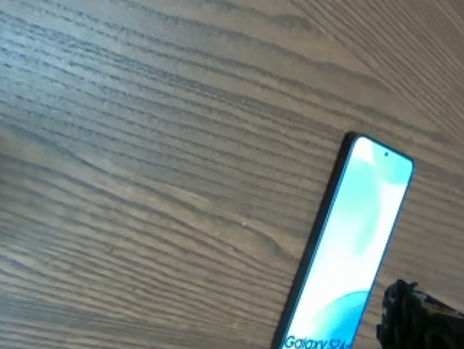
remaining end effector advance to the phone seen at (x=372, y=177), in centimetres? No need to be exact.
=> 20 cm
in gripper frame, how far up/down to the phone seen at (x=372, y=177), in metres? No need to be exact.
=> 0.09 m down
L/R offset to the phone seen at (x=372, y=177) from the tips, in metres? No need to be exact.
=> 0.14 m right
